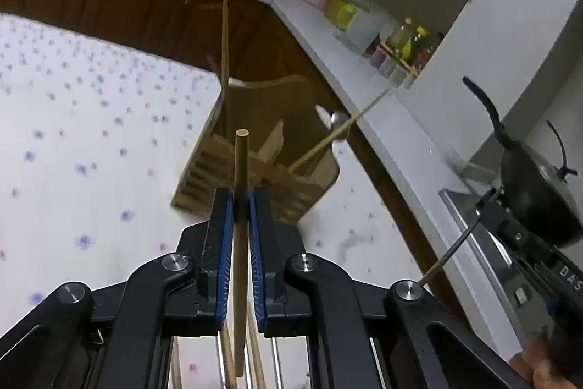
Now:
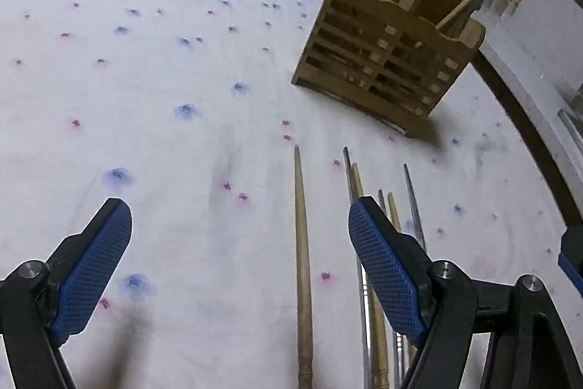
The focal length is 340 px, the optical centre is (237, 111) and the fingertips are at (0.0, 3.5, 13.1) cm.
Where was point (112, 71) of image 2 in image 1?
[23, 202]
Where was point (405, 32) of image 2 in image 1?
[263, 176]
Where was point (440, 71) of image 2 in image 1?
[295, 202]
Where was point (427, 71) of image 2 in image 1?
[283, 202]
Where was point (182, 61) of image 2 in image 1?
[80, 190]
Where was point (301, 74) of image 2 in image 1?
[178, 200]
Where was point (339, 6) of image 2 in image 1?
[208, 156]
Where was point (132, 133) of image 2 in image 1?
[43, 261]
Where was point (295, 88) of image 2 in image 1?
[174, 212]
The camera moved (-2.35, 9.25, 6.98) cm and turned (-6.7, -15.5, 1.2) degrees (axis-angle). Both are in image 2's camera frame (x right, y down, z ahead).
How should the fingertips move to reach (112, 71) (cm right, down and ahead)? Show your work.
Match in image 1: (23, 202)
Lens distortion: too large to triangulate
Depth by eye ≈ 27.0 cm
Right of the camera ≈ -10.4 cm
Down from the camera ≈ -3.3 cm
Offset = (right, down, depth) - fingertips = (-10.4, -3.3, 27.0) - (0.0, 3.5, 13.1) = (-10.4, -6.8, 13.9) cm
If I closed now, would that point be between the fingertips? no
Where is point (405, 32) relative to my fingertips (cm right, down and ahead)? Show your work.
Match in image 1: (263, 176)
Lens distortion: too large to triangulate
Depth by eye ≈ 26.0 cm
Right of the camera ≈ 14.4 cm
Down from the camera ≈ -6.8 cm
Offset = (right, down, depth) - fingertips = (14.4, -6.8, 26.0) - (0.0, 3.5, 13.1) = (14.4, -10.3, 12.9) cm
If I closed now, would that point be between the fingertips? no
